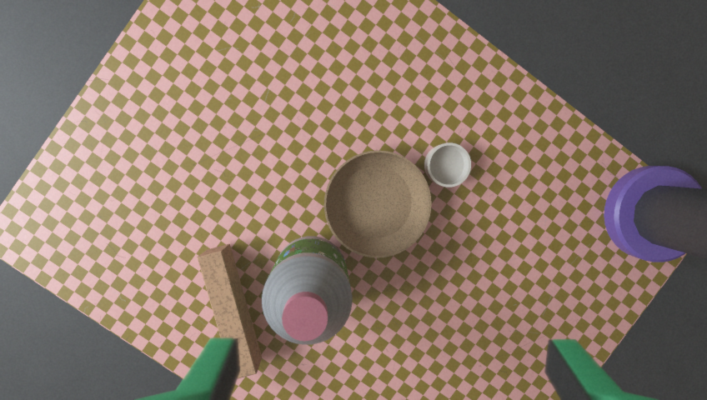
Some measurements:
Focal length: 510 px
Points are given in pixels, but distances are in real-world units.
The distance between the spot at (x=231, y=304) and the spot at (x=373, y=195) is 15.8 centimetres.
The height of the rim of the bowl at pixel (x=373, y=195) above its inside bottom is 2.1 centimetres.
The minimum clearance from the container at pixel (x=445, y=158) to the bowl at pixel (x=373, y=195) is 0.7 centimetres.
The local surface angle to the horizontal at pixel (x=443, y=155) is 0 degrees.
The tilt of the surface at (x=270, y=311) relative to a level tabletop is 54 degrees.
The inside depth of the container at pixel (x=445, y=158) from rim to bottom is 1.4 centimetres.
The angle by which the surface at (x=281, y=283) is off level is 54 degrees.
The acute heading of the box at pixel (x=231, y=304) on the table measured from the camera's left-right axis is 76 degrees.
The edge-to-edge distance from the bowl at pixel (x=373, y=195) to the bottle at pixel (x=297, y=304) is 0.8 centimetres.
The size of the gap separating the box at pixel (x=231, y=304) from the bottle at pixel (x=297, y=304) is 3.2 centimetres.
